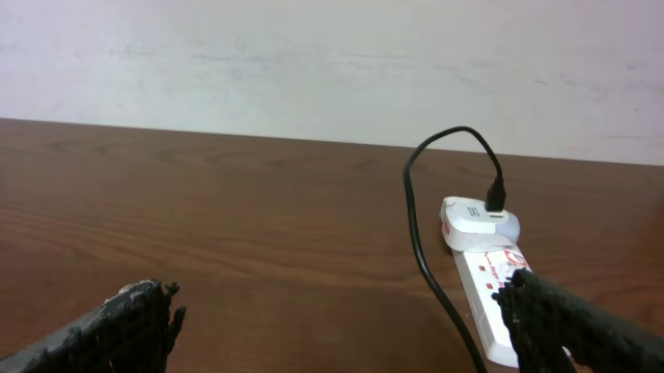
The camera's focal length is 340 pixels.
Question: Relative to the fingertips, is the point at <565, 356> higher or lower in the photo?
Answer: lower

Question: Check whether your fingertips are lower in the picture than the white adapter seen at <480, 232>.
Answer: yes

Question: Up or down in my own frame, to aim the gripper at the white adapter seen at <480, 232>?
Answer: down

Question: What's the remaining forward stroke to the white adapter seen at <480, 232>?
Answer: around 20.0 cm

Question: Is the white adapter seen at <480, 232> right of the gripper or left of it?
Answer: right

